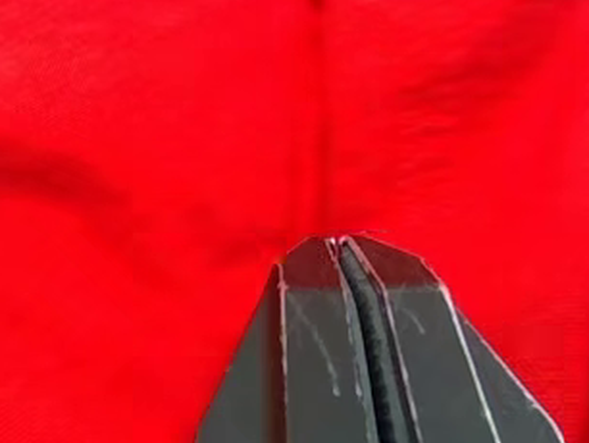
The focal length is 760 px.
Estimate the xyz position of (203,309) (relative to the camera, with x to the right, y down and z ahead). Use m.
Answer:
(-0.012, 0.012, 0.101)

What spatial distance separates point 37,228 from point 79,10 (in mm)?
41

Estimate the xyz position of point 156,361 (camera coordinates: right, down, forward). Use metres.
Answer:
(-0.018, 0.018, 0.098)

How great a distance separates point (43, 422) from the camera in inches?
3.58

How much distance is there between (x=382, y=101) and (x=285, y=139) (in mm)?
15

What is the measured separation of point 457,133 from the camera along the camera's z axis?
0.358 ft

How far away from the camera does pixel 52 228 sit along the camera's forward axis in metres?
0.103

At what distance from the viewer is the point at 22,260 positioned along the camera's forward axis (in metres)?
0.101

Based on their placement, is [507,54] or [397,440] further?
[507,54]

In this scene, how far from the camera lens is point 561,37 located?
112 millimetres

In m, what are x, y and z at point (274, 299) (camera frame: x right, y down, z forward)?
(-0.002, 0.008, 0.075)

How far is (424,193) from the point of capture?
10.6 cm

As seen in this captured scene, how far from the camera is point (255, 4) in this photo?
125mm

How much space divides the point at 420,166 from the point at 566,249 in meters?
0.022

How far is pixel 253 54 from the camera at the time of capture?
4.76 inches

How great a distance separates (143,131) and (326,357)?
5.4 centimetres

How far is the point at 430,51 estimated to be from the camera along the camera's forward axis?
110mm

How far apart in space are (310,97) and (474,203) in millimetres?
28

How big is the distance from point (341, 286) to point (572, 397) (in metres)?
0.037

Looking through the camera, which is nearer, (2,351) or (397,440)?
(397,440)

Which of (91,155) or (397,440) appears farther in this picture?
(91,155)
